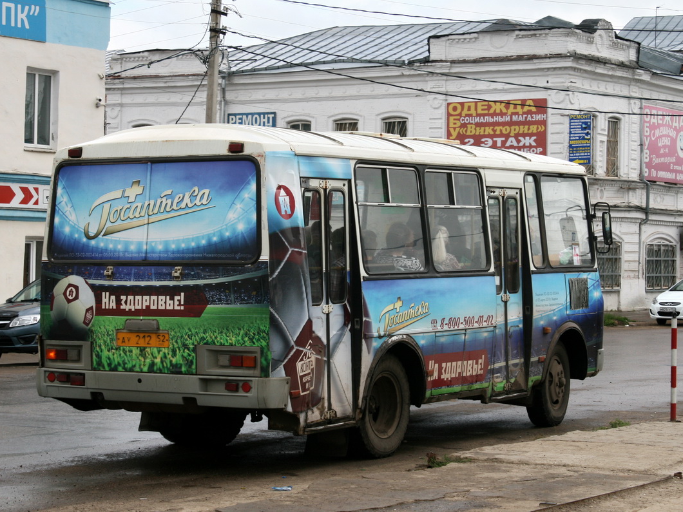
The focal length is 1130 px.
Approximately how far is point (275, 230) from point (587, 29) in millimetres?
30408

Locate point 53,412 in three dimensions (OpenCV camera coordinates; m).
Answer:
(-3.27, 1.78, 12.77)

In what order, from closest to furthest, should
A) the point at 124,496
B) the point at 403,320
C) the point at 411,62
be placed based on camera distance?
the point at 124,496
the point at 403,320
the point at 411,62

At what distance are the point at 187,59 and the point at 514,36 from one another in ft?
40.7

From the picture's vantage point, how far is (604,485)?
8.47m

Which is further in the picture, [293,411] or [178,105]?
[178,105]

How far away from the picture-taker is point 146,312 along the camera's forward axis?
889 cm

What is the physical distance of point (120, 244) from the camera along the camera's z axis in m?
9.08

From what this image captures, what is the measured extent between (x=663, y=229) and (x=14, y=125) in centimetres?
2492

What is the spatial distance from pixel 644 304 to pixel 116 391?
110 ft

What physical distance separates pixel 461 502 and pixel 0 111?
63.5ft

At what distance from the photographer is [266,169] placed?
342 inches

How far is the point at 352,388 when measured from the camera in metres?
9.46

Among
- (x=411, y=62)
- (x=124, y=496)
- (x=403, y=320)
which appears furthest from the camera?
(x=411, y=62)

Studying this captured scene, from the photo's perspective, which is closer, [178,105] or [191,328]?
[191,328]

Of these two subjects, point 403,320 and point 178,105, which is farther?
point 178,105

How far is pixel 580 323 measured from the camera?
13044 millimetres

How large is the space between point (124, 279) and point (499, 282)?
419 cm

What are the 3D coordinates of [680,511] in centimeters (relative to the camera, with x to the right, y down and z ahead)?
(232, 175, 776)

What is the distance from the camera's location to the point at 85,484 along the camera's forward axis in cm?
849

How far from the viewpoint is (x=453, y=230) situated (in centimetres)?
1094

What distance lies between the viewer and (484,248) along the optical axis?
11.4 meters

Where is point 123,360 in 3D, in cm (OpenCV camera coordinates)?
(-174, 83, 897)
